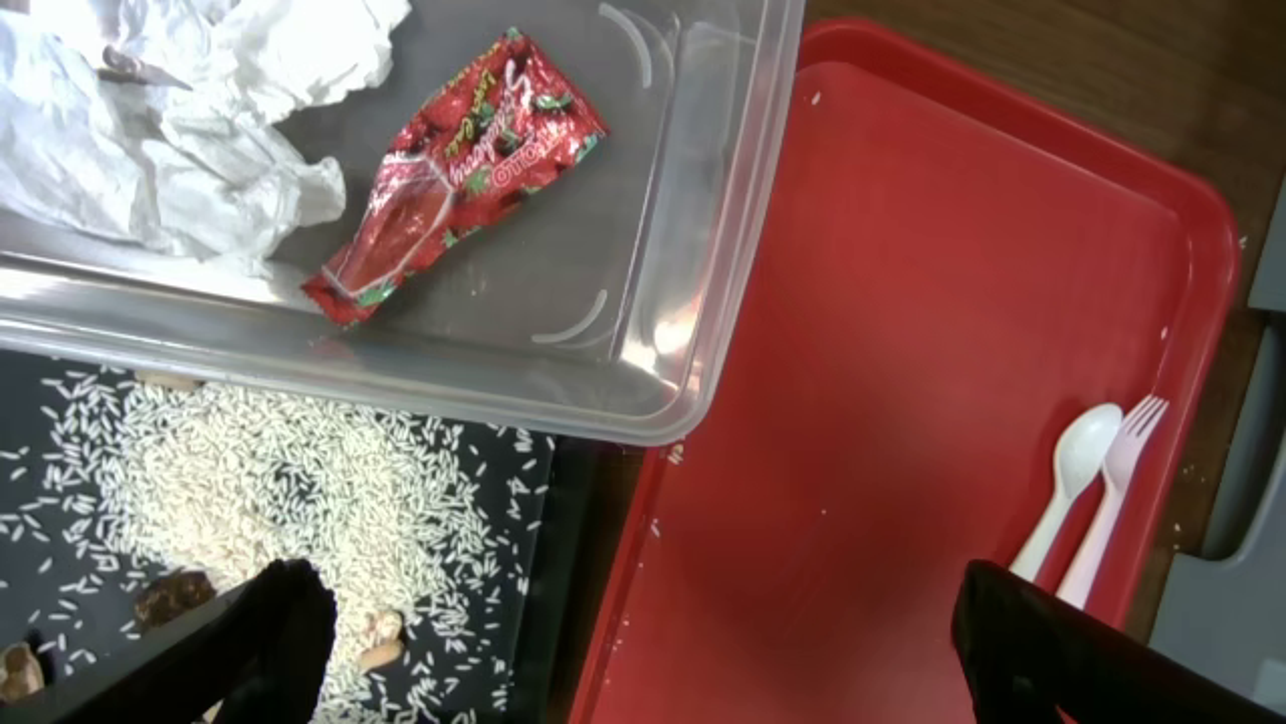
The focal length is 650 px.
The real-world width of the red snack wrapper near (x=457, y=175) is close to 4.5 cm.
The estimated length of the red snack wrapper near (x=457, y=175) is 13.3 cm.
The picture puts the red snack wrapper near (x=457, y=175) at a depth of 25.9 cm.
